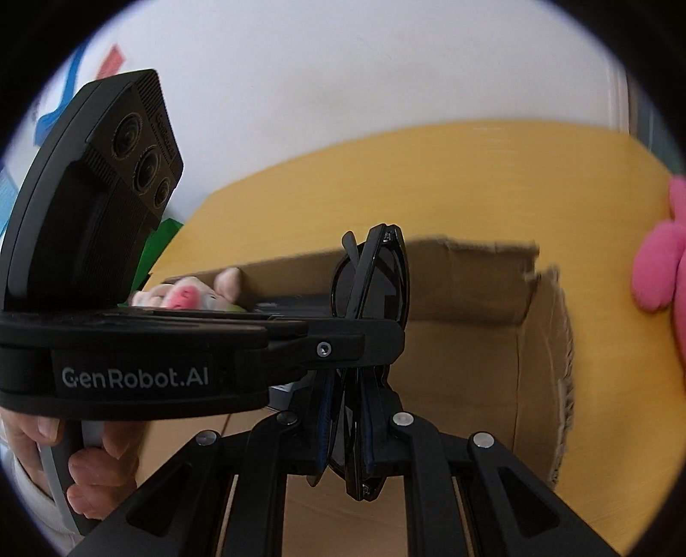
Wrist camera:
Let me know the depth of the spot at x=463, y=117. Roughly is fine.
19 inches
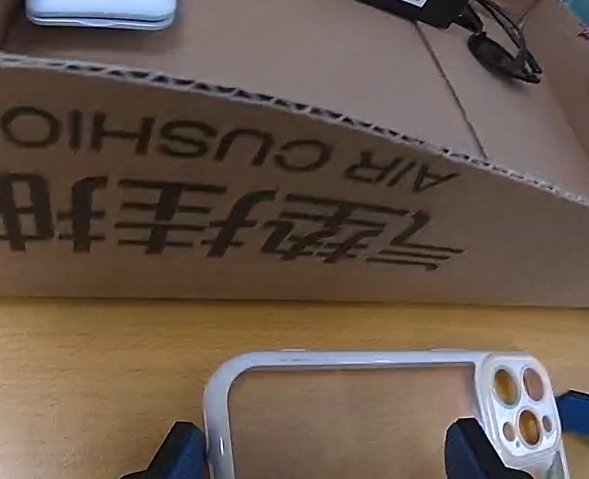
Let me know the depth of the spot at x=339, y=412. Roughly is fine.
6 inches
